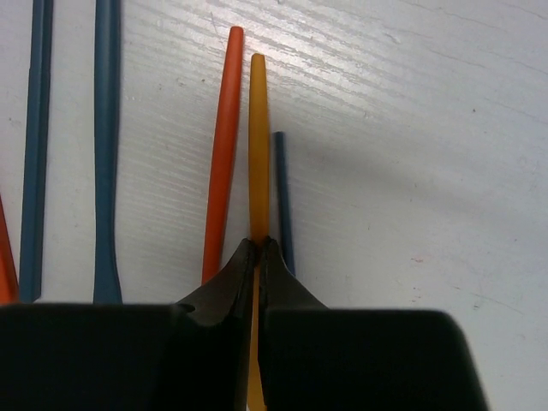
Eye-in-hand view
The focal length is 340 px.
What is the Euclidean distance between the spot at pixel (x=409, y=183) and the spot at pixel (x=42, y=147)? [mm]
~154 mm

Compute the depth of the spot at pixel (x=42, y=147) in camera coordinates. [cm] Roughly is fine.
~14 cm

